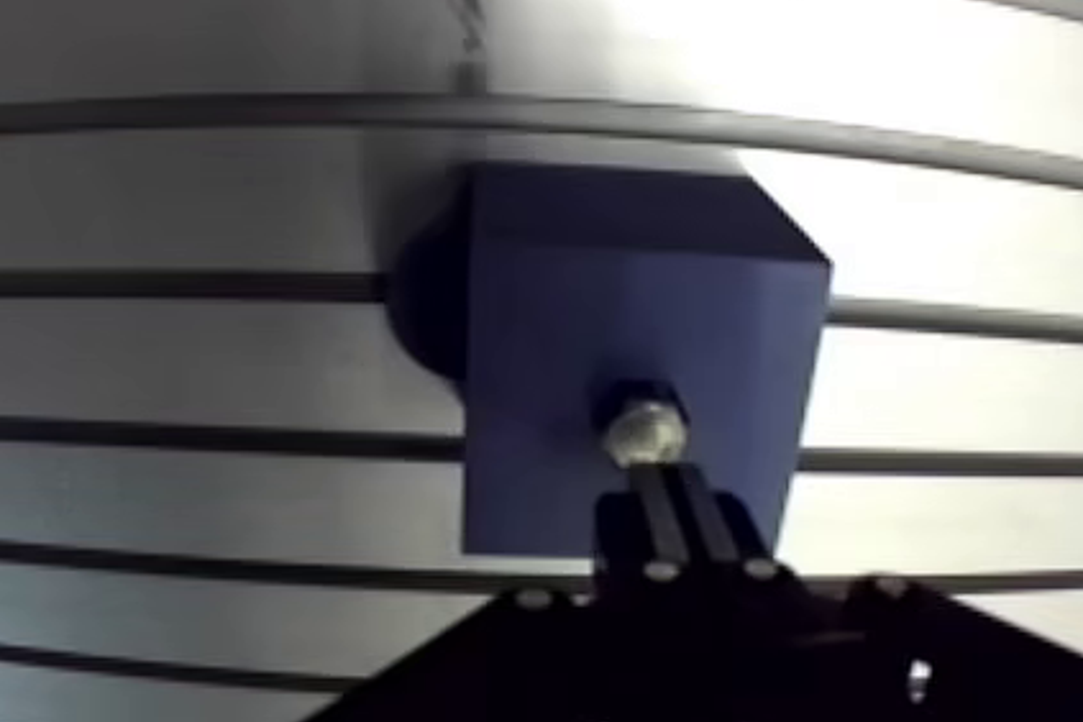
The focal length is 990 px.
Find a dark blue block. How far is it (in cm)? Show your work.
Pixel: (649, 277)
Edges: (467, 358), (812, 367)
Apparent size = √((812 − 467)² + (367 − 358)²) = 345 px
Real size ≈ 7.3 cm
Depth = focal length × real size ÷ apparent size = 990 × 7.3 ÷ 345 = 20.9 cm
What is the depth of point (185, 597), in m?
0.32
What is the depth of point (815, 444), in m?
0.29
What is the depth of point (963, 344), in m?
0.27
